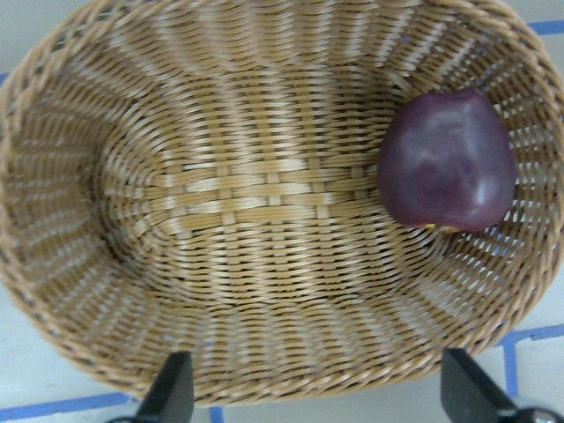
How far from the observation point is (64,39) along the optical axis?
21.4cm

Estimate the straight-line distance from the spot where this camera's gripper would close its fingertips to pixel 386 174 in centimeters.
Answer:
13.0

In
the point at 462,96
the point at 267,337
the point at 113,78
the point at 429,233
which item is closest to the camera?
the point at 462,96

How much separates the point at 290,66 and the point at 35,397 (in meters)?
0.30

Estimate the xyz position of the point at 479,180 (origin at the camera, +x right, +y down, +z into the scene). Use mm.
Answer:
(106, -16, 223)

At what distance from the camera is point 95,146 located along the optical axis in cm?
27.6

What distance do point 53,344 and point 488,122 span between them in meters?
0.27

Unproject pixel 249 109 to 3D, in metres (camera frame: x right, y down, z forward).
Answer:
(-0.026, -0.069, 0.285)

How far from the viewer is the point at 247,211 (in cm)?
29.0

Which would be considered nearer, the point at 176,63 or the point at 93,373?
the point at 93,373

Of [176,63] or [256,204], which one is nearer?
[176,63]

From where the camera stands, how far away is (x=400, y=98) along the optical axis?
297mm

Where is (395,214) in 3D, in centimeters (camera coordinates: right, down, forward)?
(6.7, 0.4, 25.4)

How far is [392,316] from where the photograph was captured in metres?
0.29

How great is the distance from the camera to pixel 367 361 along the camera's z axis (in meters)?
0.26

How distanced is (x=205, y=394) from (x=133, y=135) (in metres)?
0.17

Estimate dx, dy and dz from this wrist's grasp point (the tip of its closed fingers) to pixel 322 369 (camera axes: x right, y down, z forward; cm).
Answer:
(1.1, 4.2, 9.7)

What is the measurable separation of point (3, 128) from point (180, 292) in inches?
5.70

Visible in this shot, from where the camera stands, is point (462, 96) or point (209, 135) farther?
point (209, 135)

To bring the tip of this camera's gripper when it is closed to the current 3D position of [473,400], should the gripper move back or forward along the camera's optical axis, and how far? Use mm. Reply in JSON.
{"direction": "back", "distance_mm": 40}

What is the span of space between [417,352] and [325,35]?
0.21 metres

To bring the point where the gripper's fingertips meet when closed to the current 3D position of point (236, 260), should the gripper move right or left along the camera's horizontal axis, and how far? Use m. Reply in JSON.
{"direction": "left", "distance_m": 0.047}

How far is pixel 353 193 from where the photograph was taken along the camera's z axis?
11.78 inches

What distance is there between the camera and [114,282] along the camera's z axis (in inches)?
10.88

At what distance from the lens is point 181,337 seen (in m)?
0.27

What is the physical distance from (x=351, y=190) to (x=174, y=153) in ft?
0.42

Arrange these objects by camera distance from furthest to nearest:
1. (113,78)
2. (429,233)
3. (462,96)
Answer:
(429,233) → (113,78) → (462,96)
